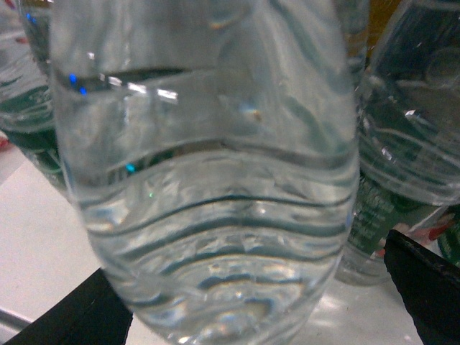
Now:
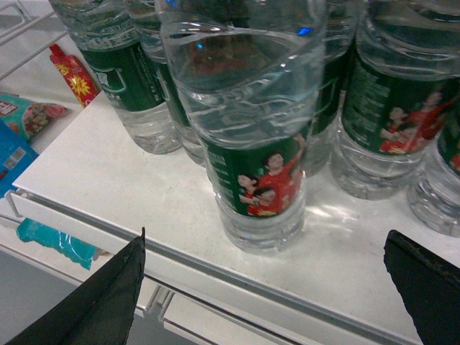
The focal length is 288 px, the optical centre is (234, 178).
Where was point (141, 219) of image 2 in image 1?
hidden
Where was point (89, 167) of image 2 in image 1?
[24, 246]
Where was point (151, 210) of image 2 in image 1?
hidden
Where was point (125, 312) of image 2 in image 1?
on the gripper
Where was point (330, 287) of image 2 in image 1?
out of view
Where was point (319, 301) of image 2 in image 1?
out of view
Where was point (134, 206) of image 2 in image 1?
hidden
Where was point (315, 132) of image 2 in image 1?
hidden
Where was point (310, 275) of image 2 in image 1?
out of view
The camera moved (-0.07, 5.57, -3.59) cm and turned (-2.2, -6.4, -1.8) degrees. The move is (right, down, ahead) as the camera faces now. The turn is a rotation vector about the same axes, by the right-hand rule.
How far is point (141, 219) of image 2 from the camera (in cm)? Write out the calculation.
Same point in image 1: hidden, so can't triangulate
Depth ≈ 25.5 cm
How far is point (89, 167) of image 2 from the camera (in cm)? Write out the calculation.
Same point in image 1: (24, 246)
Lens distortion: small
Without the rotation = (24, 246) rotated by (2.2, 6.4, 1.8) degrees = (69, 224)
Disparity in y = 224 − 167 = 57 px
Pixels from centre = 224 − 178 = 46 px
Depth = (focal length × move down − pixels from centre × move ahead) / disparity = (288 × 5.57 − 46 × (-3.59)) / 57 = (1604.16 − (-165.14)) / 57 = 1769.3 / 57 = 31.0 cm
